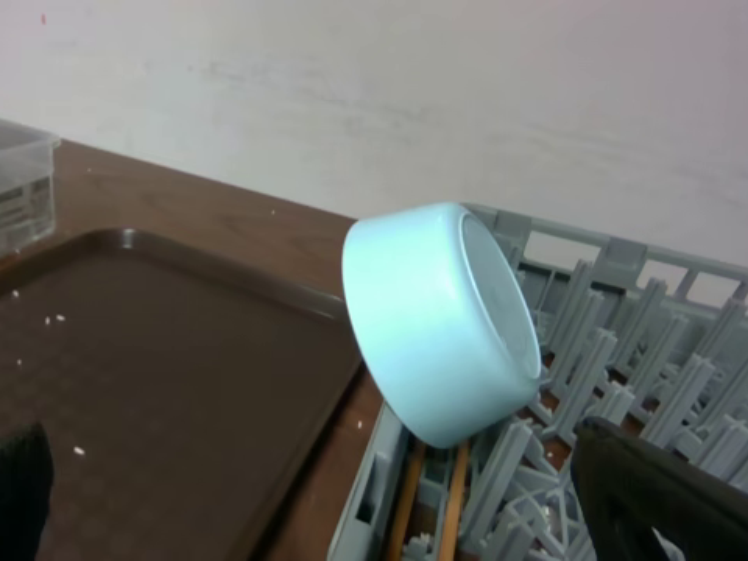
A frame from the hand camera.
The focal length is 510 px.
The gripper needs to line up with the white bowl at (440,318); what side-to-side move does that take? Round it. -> 5 centimetres to the right
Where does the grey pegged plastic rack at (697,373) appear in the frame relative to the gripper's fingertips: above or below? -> Above
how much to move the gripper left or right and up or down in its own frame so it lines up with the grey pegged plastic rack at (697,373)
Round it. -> 22 centimetres to the right, 10 centimetres down
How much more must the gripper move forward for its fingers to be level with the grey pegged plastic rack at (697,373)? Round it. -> Roughly 17 centimetres
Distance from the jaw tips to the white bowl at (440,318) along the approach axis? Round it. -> Roughly 10 centimetres
